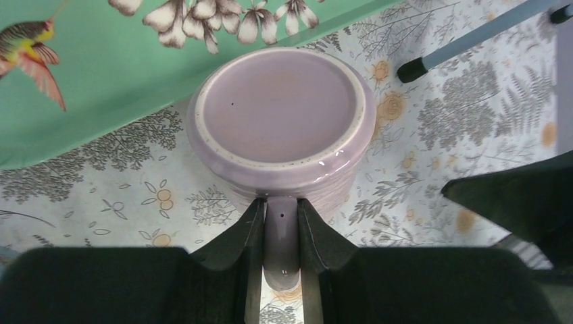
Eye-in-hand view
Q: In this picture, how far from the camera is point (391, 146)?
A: 31.3 cm
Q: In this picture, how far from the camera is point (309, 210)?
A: 12.3 cm
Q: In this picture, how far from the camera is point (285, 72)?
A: 16.6 cm
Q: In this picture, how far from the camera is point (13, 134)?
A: 17.5 cm
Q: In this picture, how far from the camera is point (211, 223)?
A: 23.9 cm
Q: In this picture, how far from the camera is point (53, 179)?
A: 19.0 cm
